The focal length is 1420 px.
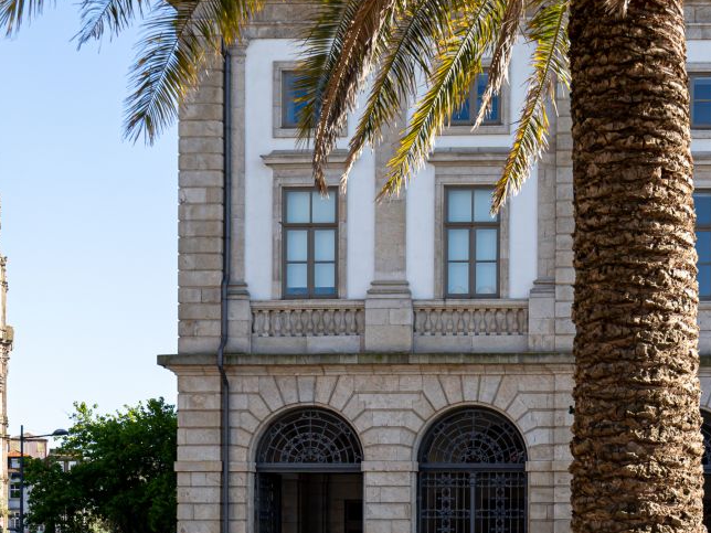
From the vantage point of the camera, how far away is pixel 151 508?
61.9 metres

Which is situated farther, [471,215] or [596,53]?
[471,215]

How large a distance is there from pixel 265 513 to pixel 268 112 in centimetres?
769

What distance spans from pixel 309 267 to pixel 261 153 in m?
2.32

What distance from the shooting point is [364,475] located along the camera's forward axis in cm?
2620

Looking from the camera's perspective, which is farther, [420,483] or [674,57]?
[420,483]

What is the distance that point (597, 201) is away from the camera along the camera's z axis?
296 inches

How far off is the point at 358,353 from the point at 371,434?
1510 millimetres

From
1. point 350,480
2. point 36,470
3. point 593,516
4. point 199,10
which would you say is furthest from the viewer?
point 36,470

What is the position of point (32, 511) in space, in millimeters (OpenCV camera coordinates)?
(-16233, 12329, 69790)

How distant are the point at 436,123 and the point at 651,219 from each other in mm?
8240

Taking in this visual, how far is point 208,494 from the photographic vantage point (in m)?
26.1

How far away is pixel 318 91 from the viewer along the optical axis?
1294cm

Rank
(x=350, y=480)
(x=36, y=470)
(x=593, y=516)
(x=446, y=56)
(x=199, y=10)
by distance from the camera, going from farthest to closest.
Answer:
(x=36, y=470)
(x=350, y=480)
(x=446, y=56)
(x=199, y=10)
(x=593, y=516)

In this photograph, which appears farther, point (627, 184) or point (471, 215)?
point (471, 215)

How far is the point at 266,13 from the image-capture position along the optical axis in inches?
1066

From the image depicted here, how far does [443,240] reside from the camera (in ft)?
88.0

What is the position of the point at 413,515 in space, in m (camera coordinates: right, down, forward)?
(1.07, 4.61, 26.18)

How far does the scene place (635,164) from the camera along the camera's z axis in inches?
294

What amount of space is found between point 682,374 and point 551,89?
8.28 metres

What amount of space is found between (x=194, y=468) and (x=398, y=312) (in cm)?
475

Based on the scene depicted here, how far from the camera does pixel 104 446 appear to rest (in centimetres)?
6582

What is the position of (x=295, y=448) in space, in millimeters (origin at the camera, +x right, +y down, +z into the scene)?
(-1127, 3433, 26618)
